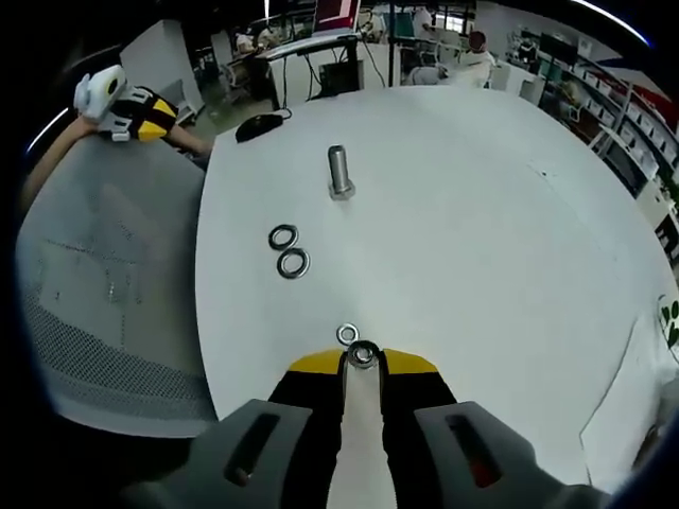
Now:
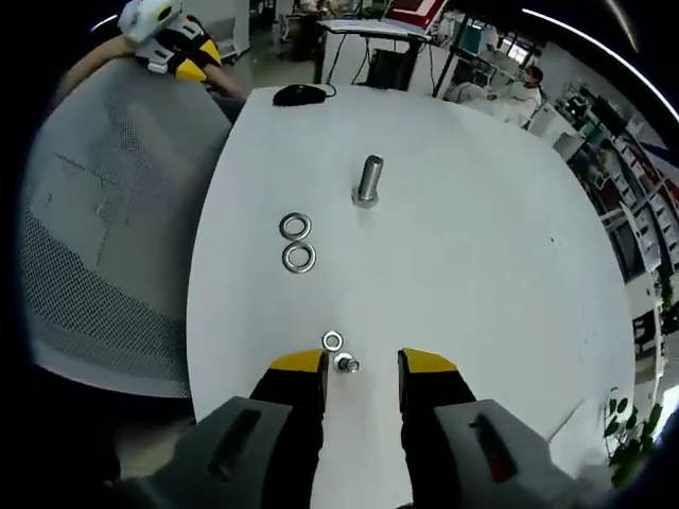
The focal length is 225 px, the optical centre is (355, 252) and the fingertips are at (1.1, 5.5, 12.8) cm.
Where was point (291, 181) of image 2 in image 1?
[270, 200]
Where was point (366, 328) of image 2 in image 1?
[378, 312]
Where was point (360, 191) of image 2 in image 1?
[334, 185]
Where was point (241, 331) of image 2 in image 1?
[254, 348]
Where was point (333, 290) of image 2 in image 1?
[334, 283]
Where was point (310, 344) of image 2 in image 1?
[325, 342]
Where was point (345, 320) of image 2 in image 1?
[354, 311]
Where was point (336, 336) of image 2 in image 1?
[351, 328]
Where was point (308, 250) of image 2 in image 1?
[301, 254]
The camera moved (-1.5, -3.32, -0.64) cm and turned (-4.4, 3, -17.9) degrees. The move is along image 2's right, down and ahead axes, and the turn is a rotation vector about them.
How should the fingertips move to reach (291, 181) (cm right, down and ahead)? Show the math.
Same point in image 1: (270, 200)
Lens distortion: too large to triangulate
Depth ≈ 27.7 cm
Right of the camera ≈ -8.5 cm
Down from the camera ≈ -9.3 cm
Offset = (right, down, depth) − fingertips = (-8.5, -9.3, 27.7) − (1.1, 5.5, 12.8) = (-9.6, -14.8, 14.9) cm
If I closed now, would that point be between the fingertips? no
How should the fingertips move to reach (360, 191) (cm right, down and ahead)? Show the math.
Same point in image 1: (334, 185)
Lens distortion: small
Corrected for the turn = (334, 185) rotated by (4.4, -3, 17.9) degrees = (347, 160)
Disparity in y = 160 − 191 = -31 px
Pixels from centre = 160 − 252 = -92 px
Depth = (focal length × move down − pixels from centre × move ahead) ÷ disparity = (225 × (-3.32) − (-92) × (-0.64)) ÷ (-31) = (-747 − 58.88) ÷ (-31) = -805.88 ÷ (-31) = 26.0 cm
Right of the camera ≈ 0.6 cm
Down from the camera ≈ -7.3 cm
Offset = (right, down, depth) − fingertips = (0.6, -7.3, 26.0) − (1.1, 5.5, 12.8) = (-0.5, -12.8, 13.2) cm
If I closed now, would that point be between the fingertips? no
